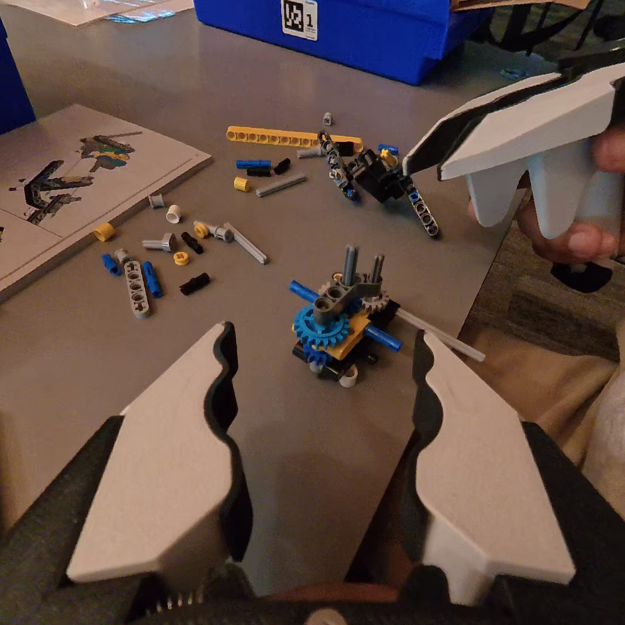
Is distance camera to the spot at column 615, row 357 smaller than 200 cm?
yes
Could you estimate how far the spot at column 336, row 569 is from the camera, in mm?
approx. 123 mm
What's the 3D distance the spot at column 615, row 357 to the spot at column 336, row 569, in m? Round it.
approx. 1.30 m
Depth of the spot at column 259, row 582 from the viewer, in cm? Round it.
approx. 12 cm
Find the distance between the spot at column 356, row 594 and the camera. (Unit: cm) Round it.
approx. 12 cm
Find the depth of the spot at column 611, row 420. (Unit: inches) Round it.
approx. 6 in
